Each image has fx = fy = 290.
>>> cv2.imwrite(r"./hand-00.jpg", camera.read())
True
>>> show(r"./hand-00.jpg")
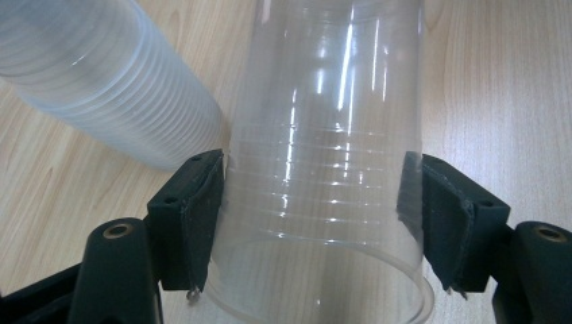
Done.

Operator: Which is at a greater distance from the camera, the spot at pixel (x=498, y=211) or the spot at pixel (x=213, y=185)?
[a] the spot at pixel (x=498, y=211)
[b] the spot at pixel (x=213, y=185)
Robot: b
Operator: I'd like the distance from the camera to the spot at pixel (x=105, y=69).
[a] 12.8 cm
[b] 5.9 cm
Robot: a
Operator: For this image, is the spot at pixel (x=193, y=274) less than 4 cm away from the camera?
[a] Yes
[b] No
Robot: b
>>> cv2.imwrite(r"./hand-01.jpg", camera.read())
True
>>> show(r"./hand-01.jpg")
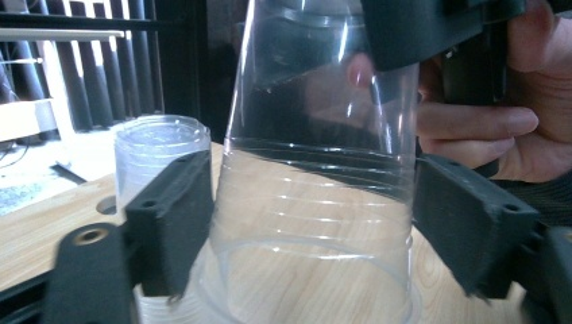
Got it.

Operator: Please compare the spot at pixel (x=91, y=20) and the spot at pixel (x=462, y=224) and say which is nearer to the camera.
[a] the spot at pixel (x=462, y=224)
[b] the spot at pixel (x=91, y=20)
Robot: a
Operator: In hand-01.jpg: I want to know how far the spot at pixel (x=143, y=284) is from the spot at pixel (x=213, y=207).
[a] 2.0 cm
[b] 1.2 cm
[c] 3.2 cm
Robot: c
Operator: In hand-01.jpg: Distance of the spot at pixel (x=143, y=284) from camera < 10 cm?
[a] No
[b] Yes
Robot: b
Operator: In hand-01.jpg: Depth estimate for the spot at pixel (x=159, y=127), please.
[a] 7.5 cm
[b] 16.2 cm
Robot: b
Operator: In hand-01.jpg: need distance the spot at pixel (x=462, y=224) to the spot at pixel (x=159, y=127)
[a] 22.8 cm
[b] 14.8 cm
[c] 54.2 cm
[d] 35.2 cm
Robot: b
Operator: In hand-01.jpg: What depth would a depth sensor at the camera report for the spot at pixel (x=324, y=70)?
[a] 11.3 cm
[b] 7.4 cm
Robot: b
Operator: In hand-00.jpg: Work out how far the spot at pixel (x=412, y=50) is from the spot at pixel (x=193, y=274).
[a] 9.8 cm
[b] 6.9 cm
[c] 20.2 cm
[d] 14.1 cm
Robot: c
